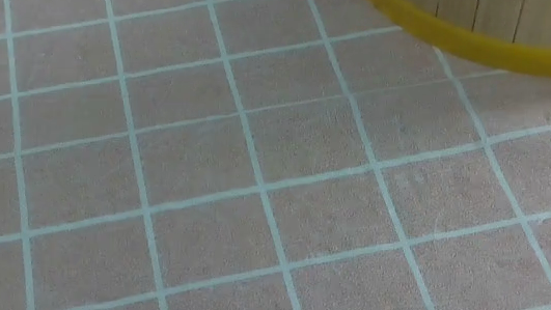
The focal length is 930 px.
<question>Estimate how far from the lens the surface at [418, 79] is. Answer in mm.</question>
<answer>The surface at [418, 79] sits about 420 mm away.</answer>
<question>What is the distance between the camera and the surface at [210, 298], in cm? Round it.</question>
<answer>35 cm from the camera.</answer>
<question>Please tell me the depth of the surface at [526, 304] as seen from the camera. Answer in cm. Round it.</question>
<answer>Estimated at 35 cm.</answer>
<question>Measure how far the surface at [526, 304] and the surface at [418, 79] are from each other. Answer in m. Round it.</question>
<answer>Best guess: 0.12 m.</answer>
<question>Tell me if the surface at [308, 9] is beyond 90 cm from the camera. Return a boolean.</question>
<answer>False</answer>
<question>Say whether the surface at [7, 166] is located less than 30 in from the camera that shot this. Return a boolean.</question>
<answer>True</answer>
